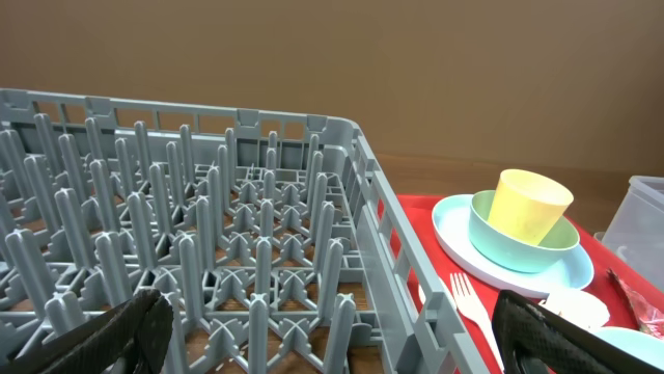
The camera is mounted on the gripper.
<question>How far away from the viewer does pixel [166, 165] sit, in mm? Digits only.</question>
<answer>448</answer>
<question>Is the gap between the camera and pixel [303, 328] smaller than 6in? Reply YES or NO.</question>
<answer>NO</answer>
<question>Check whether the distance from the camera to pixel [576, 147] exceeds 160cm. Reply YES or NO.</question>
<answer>NO</answer>
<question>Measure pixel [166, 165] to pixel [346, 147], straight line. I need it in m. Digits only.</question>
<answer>0.244</answer>
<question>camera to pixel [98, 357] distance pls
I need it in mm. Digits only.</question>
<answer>68</answer>
